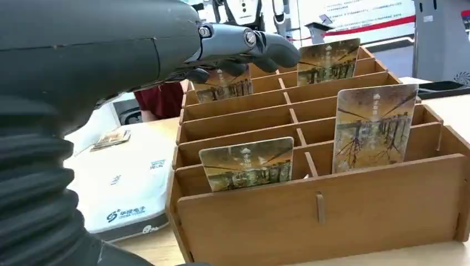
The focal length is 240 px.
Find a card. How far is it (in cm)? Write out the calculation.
Position in the image: (376, 108)
Edges: (335, 125), (409, 131)
Apparent size = √((409 − 335)² + (131 − 125)²) = 74 px
True size ≈ 5.1 cm
Depth = focal length × true size / apparent size = 240 × 5.1 / 74 = 16.5 cm
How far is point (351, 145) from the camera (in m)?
0.163
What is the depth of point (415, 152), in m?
0.169
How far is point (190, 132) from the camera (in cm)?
20.9
